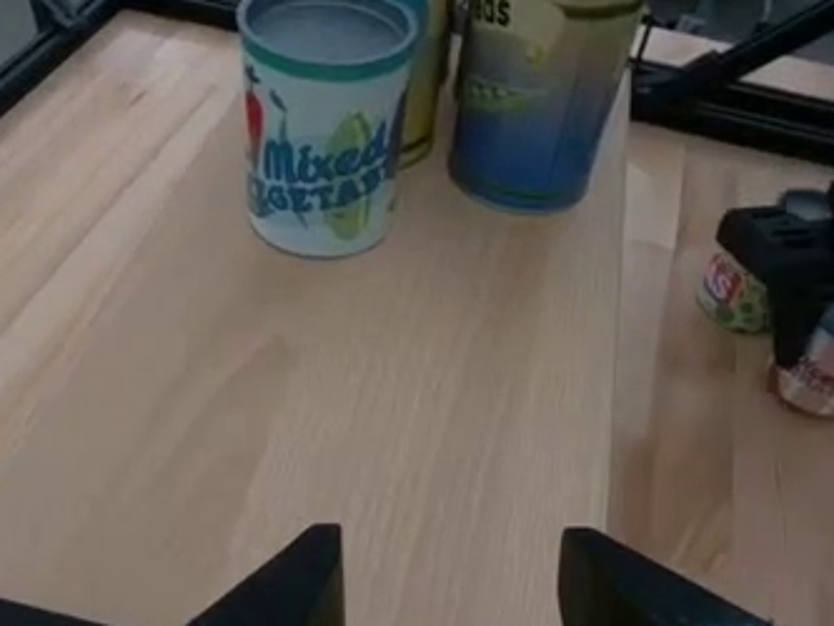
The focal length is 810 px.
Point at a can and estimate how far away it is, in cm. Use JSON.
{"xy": [554, 21], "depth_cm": 29.7}
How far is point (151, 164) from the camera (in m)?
0.607
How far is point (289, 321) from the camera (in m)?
0.312
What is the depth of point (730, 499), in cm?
46.0
